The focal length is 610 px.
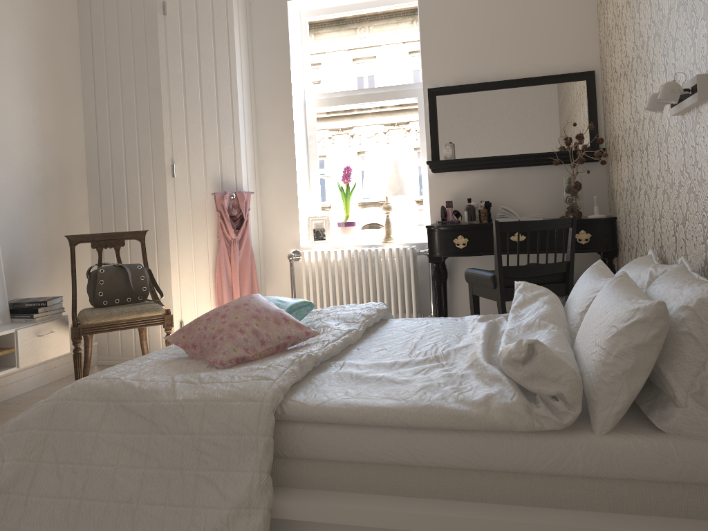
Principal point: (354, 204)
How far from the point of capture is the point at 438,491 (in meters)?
1.41

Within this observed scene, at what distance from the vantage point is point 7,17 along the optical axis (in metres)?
3.56

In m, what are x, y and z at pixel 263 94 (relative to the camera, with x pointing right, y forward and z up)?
(-0.66, 4.47, 0.80)

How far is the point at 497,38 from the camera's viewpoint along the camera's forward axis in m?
4.00

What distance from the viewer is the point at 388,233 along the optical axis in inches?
169

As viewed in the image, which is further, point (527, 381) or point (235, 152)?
point (235, 152)

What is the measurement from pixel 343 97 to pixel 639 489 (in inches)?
142

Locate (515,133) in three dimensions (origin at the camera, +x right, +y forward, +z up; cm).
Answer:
(105, 397, 46)

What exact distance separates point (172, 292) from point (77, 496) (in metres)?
2.46

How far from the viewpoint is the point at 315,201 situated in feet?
15.2

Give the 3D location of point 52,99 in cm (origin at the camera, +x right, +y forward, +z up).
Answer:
(-191, 386, 66)

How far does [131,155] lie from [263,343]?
100 inches

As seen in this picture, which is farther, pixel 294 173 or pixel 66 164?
pixel 294 173

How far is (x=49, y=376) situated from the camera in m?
3.69

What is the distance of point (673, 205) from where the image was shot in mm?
2117

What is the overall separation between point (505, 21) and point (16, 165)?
315 centimetres

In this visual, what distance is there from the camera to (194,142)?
13.3ft

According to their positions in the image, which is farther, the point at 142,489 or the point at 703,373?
the point at 142,489

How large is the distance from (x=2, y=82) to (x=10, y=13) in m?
0.43

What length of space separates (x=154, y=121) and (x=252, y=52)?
37.1 inches

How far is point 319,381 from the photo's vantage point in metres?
1.68

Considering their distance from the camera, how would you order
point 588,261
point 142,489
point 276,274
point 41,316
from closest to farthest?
point 142,489, point 41,316, point 588,261, point 276,274

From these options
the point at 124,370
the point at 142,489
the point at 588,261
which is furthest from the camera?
the point at 588,261
